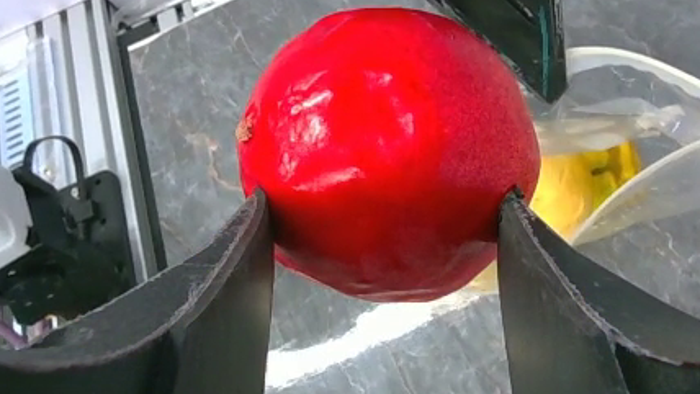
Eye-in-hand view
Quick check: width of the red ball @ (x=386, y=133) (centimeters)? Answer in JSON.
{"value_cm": 6.3}
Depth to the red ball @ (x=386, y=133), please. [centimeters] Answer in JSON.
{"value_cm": 13.2}
